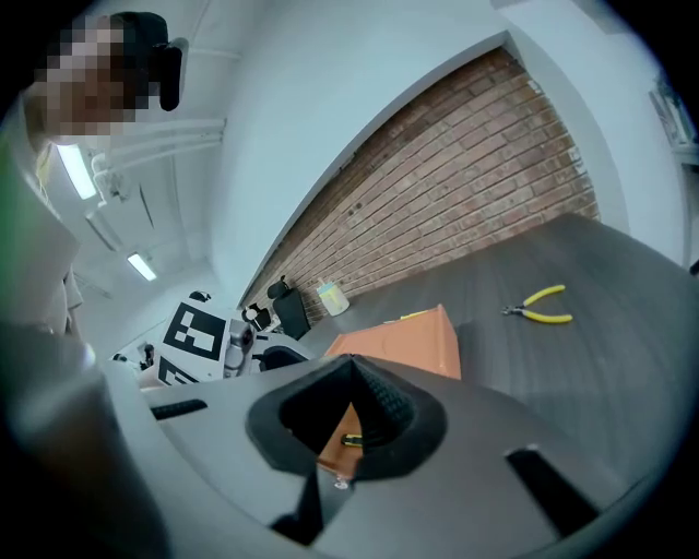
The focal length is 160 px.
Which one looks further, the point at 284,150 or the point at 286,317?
the point at 286,317

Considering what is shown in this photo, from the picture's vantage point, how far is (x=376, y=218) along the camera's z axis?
33.97 inches

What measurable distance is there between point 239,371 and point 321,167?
0.908 metres

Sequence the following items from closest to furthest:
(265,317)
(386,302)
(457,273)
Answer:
(457,273) < (386,302) < (265,317)

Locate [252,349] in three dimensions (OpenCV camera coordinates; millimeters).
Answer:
(-116, 89, 171)

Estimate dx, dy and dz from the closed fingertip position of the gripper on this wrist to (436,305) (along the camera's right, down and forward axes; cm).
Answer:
(23.3, 2.5, 29.7)

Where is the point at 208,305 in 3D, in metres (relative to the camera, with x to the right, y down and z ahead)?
(-0.153, 0.032, 0.144)

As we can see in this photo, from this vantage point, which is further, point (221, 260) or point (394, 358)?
point (221, 260)

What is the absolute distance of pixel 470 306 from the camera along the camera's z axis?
0.313 meters

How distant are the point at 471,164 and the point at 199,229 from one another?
4092 millimetres

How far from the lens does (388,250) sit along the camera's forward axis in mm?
903

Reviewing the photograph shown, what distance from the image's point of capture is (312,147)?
0.730m

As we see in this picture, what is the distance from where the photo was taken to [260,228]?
134.4 cm

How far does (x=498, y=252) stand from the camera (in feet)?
1.354

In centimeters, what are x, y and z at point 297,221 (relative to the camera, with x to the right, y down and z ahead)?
(-41.0, -42.4, 122.1)

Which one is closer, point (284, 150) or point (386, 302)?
point (386, 302)

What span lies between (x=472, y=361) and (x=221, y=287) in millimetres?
5015

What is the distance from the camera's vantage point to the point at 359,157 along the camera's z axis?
0.755 metres

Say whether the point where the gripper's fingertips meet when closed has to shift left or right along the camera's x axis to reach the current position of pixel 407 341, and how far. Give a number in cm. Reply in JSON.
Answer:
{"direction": "right", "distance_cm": 9.6}

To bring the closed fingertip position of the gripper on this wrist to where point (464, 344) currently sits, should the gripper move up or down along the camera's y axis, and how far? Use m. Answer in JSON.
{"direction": "down", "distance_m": 0.066}

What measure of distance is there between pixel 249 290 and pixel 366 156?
2905 mm

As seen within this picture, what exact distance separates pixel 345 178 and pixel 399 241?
0.465 metres

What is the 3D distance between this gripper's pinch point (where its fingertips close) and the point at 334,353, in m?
0.251

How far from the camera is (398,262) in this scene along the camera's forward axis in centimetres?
90.1

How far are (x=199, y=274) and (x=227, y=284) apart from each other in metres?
1.374

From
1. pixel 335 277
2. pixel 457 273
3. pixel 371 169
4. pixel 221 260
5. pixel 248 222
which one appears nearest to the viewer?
pixel 457 273

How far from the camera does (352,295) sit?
1.231 meters
